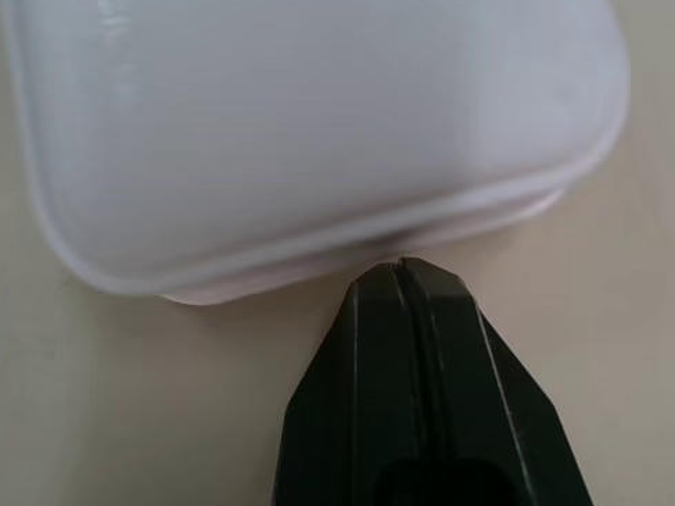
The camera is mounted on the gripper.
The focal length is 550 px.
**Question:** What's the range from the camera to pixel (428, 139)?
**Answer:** I'd estimate 7.7 centimeters.

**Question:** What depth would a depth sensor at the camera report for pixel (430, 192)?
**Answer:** I'd say 7.8 centimeters.

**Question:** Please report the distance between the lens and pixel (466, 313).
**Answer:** Roughly 6.9 centimeters.

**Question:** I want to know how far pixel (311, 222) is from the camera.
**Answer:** It's 7.6 centimeters away.

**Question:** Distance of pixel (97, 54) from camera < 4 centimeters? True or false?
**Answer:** False.

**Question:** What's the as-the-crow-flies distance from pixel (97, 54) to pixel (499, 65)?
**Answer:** Best guess: 5.9 centimeters.

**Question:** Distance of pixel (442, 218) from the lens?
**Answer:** Somewhere near 8.0 centimeters.

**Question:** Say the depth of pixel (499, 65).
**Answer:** 8.0 centimeters.

